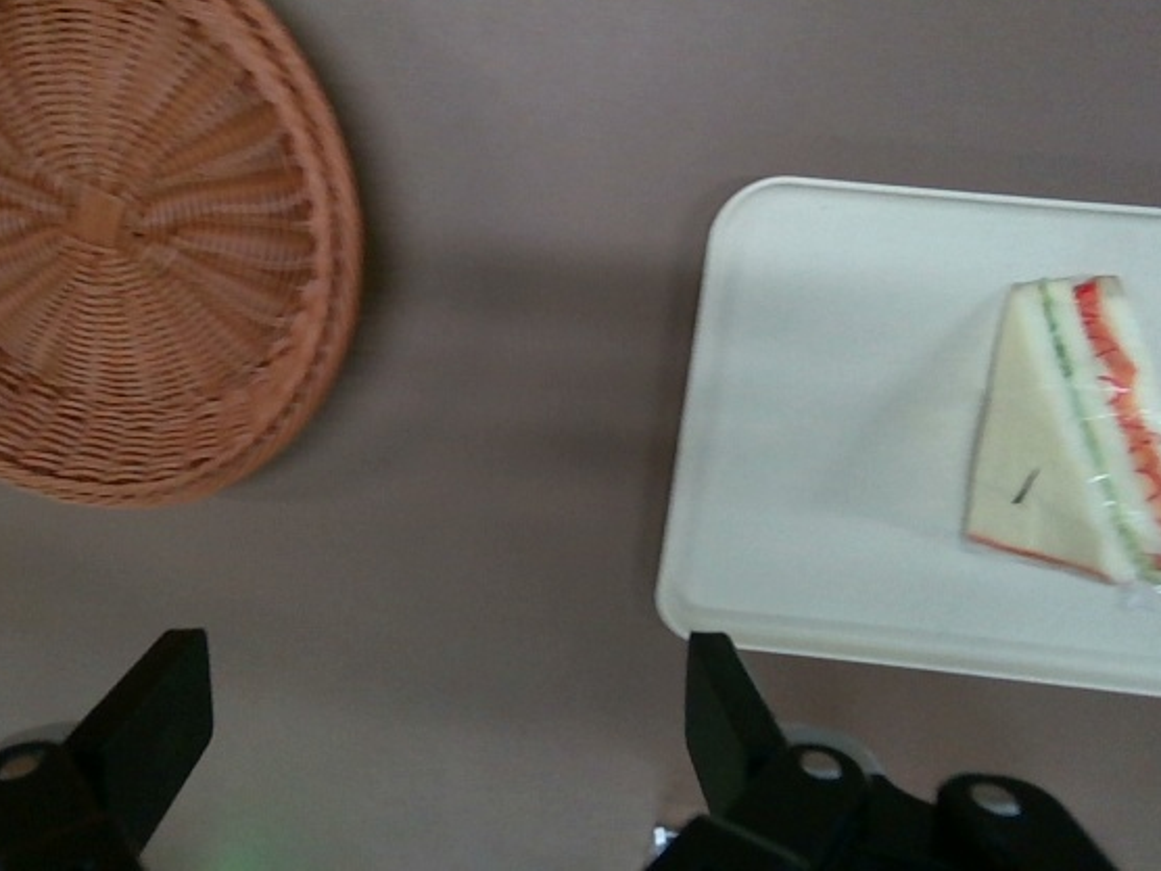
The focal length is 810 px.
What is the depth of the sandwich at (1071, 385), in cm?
42.6
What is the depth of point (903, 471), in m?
0.43
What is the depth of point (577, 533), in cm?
46.6
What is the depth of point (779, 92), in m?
0.38
